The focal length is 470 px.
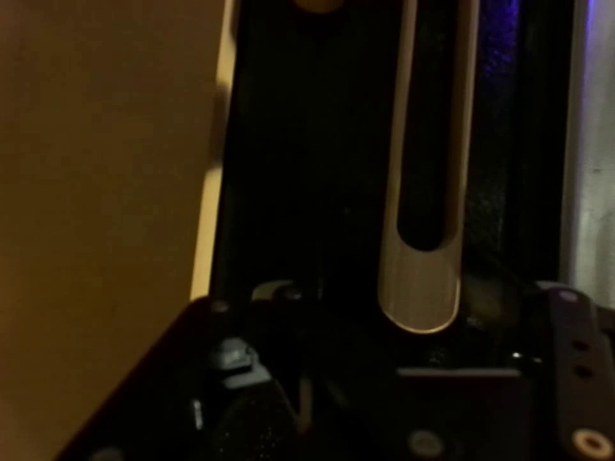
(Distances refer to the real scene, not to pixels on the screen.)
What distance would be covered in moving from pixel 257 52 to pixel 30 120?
0.09 meters

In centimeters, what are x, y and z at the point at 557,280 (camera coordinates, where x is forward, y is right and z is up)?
(17.8, 9.5, -1.9)

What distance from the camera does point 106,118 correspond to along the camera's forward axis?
16.6 cm

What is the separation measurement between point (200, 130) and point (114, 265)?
0.182 feet

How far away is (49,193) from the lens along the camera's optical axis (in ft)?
0.54

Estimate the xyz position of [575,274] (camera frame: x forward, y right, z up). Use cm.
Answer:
(17.7, 10.1, -1.7)

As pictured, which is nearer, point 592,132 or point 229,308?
point 229,308

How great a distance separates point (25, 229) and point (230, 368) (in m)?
0.10

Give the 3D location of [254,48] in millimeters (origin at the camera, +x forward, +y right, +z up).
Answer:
(182, -21, 71)

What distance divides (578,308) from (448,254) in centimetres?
5.3

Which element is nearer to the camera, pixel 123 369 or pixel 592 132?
pixel 123 369

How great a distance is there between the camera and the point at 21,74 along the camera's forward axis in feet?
0.55

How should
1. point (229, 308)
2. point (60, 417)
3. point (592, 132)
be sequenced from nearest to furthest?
point (229, 308)
point (60, 417)
point (592, 132)

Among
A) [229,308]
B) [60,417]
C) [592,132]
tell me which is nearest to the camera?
[229,308]

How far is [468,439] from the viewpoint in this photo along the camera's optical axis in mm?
80

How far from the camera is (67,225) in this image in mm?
163

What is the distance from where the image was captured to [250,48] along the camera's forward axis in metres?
0.18

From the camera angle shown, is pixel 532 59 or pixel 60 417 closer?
pixel 60 417

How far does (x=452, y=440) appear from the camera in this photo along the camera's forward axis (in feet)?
0.23

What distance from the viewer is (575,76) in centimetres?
18.8

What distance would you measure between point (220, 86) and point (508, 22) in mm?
122

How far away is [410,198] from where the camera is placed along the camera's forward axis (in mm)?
170

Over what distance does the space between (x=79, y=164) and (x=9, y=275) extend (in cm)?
4.5
